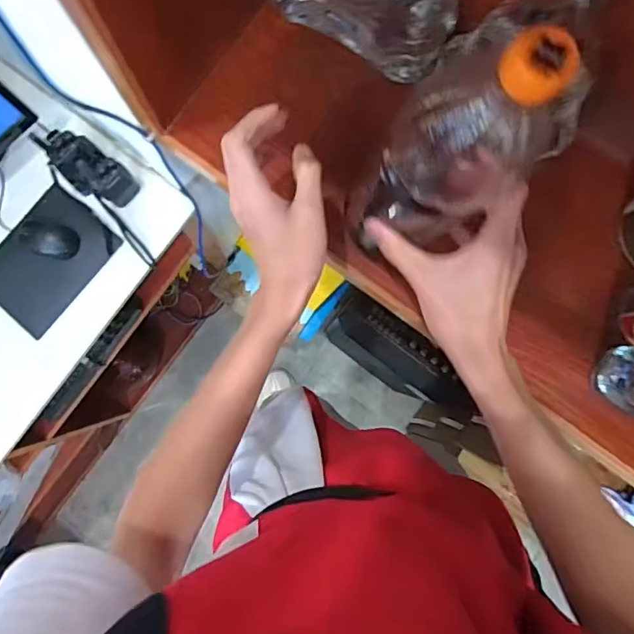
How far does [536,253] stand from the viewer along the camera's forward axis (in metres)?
0.53

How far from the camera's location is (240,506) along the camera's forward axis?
50.6 cm

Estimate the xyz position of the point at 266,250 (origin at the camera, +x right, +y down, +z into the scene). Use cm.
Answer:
(-3.9, -5.1, 38.5)

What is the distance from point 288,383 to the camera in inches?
58.72

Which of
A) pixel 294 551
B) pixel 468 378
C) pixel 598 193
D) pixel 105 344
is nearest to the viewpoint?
pixel 294 551

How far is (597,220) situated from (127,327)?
725 mm

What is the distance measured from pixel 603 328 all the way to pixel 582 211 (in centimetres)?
11.6

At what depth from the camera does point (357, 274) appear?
53.4 centimetres

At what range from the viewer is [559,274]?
1.749 feet

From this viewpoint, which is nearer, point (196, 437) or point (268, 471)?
point (196, 437)

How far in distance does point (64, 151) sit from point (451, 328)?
561mm

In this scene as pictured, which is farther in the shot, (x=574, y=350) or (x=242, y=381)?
(x=574, y=350)

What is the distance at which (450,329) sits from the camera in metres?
0.40

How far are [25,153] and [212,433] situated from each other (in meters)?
0.60

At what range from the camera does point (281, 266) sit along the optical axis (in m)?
0.39

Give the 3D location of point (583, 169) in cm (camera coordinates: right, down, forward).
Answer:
(25.0, -14.0, 51.5)

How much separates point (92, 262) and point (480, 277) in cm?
58.6

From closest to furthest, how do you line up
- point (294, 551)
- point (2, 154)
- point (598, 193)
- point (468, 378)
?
point (294, 551) → point (468, 378) → point (598, 193) → point (2, 154)

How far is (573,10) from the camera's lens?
0.39 meters

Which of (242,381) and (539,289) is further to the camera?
(539,289)

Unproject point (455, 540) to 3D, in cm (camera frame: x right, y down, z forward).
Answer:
(9.5, 15.5, 37.8)

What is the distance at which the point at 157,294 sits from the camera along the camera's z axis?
96.3 centimetres

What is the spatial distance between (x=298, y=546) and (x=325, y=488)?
14.5 centimetres
